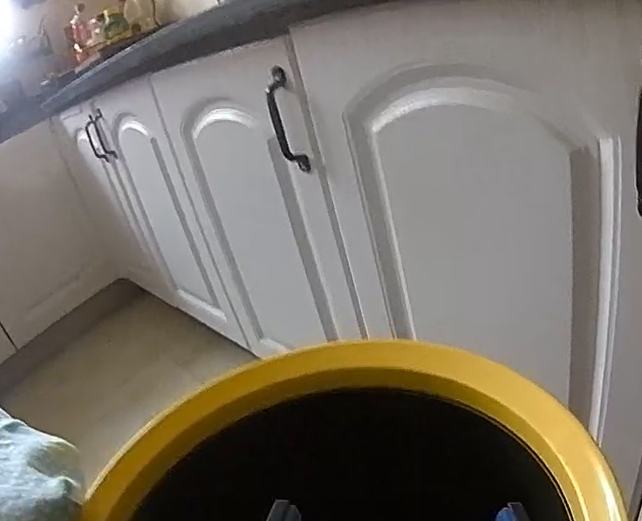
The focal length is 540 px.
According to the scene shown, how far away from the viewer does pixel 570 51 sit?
0.318 meters

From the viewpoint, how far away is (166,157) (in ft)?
3.077

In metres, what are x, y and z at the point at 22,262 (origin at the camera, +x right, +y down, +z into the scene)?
(-0.922, -0.044, 1.476)

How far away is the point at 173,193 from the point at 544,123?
0.770m

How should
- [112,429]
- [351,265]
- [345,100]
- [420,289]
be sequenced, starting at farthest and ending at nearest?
[112,429] > [351,265] > [420,289] > [345,100]

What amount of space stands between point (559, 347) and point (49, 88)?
1781mm

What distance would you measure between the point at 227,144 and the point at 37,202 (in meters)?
1.035

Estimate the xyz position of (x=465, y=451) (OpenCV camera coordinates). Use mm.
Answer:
(79, 104, 273)

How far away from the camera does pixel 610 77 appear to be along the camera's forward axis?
30.4 centimetres

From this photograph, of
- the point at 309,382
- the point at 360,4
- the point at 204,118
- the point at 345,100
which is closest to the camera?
the point at 309,382

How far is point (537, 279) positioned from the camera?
43.4cm

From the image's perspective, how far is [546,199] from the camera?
0.391 metres

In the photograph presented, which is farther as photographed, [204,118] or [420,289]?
[204,118]

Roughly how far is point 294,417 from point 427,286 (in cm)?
28.2

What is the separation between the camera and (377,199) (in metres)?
0.553

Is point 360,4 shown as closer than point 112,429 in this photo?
Yes

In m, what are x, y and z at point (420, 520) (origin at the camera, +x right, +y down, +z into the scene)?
(0.064, 0.171, 0.319)

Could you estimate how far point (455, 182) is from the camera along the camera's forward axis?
459 mm

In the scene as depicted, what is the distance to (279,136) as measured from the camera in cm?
58.8

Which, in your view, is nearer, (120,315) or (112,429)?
(112,429)

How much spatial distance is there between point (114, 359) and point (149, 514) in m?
1.258

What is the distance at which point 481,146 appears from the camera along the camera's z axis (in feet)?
1.376

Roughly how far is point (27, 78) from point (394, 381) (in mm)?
2011
